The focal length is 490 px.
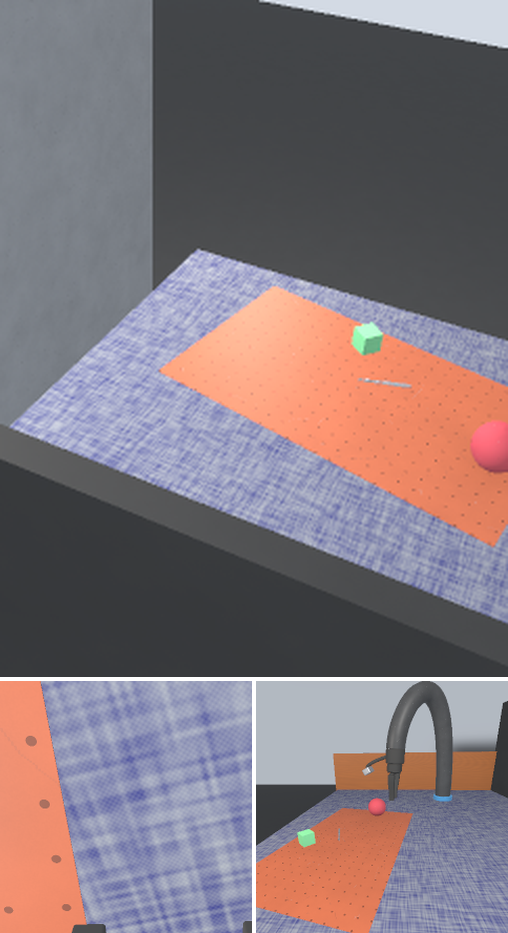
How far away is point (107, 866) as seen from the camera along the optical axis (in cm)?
17.7

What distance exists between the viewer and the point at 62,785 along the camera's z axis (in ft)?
0.534

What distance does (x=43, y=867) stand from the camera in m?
0.179

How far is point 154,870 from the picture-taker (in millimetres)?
176
